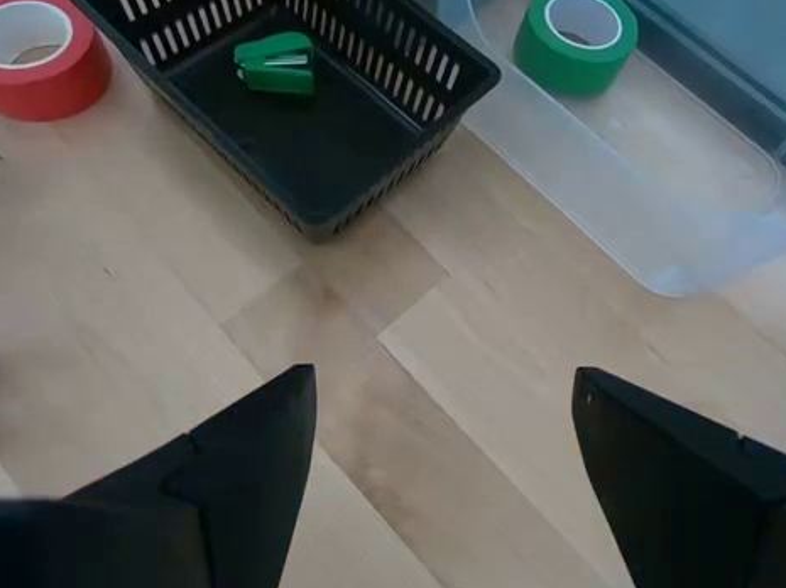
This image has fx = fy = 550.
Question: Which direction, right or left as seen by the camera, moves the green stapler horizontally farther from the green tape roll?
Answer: left

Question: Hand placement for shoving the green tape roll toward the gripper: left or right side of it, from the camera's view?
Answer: right

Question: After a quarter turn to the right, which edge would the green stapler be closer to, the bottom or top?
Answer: top

